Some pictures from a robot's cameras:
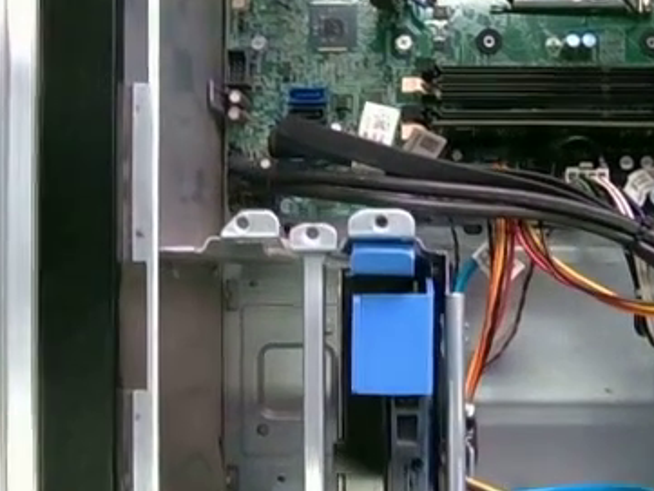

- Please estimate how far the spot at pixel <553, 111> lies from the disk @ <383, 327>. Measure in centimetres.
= 17.7
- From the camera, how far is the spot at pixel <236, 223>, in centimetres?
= 19.1
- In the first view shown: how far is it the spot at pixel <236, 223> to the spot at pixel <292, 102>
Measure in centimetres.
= 14.6
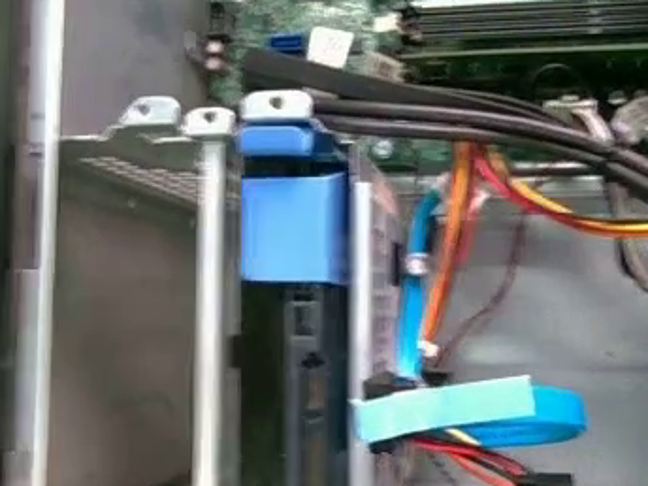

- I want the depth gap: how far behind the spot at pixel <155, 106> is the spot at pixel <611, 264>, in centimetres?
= 11.8
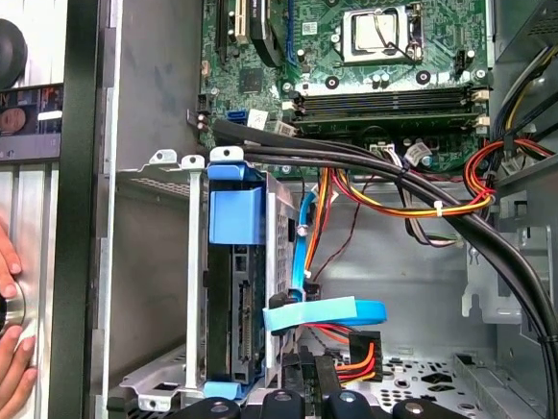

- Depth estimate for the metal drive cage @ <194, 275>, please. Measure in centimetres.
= 19.0
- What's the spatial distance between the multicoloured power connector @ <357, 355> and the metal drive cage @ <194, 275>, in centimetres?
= 9.1
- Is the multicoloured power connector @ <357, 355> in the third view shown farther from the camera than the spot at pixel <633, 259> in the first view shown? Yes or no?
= no
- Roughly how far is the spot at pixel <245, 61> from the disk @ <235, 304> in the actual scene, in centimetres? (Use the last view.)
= 23.9
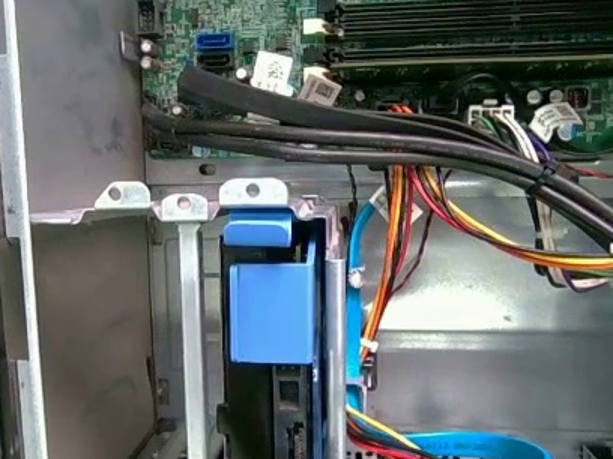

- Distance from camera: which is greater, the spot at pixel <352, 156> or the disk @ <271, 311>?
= spot at pixel <352, 156>
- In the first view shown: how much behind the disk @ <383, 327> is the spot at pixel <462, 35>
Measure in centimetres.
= 14.1
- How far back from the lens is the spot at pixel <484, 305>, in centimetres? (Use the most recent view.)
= 30.3
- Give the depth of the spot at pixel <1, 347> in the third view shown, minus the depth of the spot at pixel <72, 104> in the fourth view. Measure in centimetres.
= 13.5
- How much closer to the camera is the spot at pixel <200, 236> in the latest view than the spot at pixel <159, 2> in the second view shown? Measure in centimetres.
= 15.3
